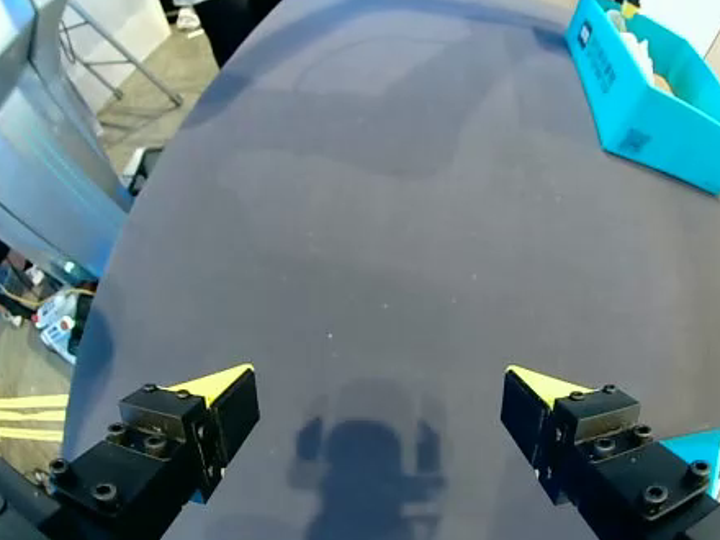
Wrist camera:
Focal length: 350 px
[INFO] nearer item, the spot at pixel (264,498) vs the spot at pixel (524,287): The spot at pixel (264,498).
[INFO] Euclidean the spot at pixel (524,287)–the spot at pixel (208,66): 219.2 cm.
[INFO] nearer of the spot at pixel (517,154) and the spot at pixel (423,460): The spot at pixel (423,460).
[INFO] the spot at pixel (445,126) compared to the spot at pixel (143,31), nearer: The spot at pixel (445,126).
